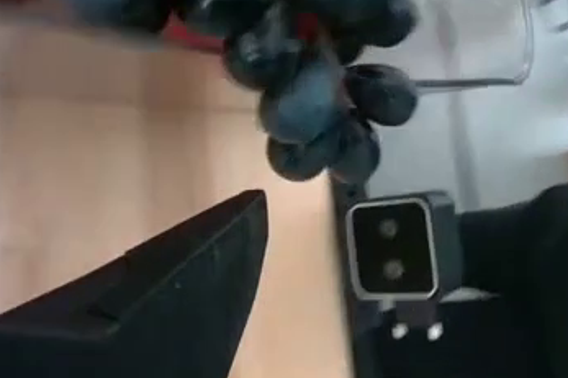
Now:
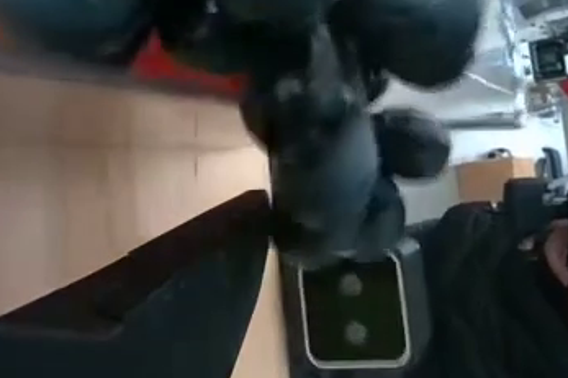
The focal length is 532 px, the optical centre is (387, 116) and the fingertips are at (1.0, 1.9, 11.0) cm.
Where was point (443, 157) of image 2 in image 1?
[413, 108]
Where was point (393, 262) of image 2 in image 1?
[422, 209]
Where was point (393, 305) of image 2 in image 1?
[423, 246]
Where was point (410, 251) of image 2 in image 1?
[440, 203]
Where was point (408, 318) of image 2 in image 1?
[436, 258]
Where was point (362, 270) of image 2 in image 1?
[398, 216]
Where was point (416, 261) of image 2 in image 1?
[446, 212]
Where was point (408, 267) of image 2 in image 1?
[437, 216]
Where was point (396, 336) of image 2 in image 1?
[426, 273]
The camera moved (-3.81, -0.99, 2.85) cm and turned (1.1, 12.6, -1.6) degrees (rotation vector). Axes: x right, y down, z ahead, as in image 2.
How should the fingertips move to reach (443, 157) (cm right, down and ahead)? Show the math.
In image 1: (413, 108)
Lens distortion: small
Without the rotation = (413, 108) rotated by (-1.1, -12.6, 1.6) degrees = (295, 117)
Parallax in x = 295 - 443 = -148 px
Pixels from centre = 295 - 387 = -92 px
Depth = (focal length · move right - pixels from centre · move ahead) / parallax = (532 · (-3.81) - (-92) · 2.85) / (-148) = (-2026.92 - (-262.2)) / (-148) = -1764.72 / (-148) = 11.9 cm
Right of the camera = (x - centre x) · depth / focal length = (443 - 387) · 11.9 / 532 = 1.3 cm
Down from the camera = (y - centre y) · depth / focal length = (157 - 116) · 11.9 / 532 = 0.9 cm
From the fingertips = (right, down, depth) - fingertips = (1.3, 0.9, 11.9) - (1.0, 1.9, 11.0) = (0.3, -1.0, 0.9) cm
Between the fingers? maybe
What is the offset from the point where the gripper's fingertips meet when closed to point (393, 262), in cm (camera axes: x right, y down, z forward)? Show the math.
In image 1: (422, 209)
Lens distortion: small
Without the rotation = (422, 209) rotated by (-1.1, -12.6, 1.6) degrees = (301, 220)
Parallax in x = 301 - 393 = -92 px
Pixels from centre = 301 - 387 = -86 px
Depth = (focal length · move right - pixels from centre · move ahead) / parallax = (532 · (-3.81) - (-86) · 2.85) / (-92) = (-2026.92 - (-245.1)) / (-92) = -1781.82 / (-92) = 19.4 cm
Right of the camera = (x - centre x) · depth / focal length = (393 - 387) · 19.4 / 532 = 0.2 cm
Down from the camera = (y - centre y) · depth / focal length = (262 - 116) · 19.4 / 532 = 5.3 cm
From the fingertips = (right, down, depth) - fingertips = (0.2, 5.3, 19.4) - (1.0, 1.9, 11.0) = (-0.8, 3.4, 8.4) cm
Between the fingers? no
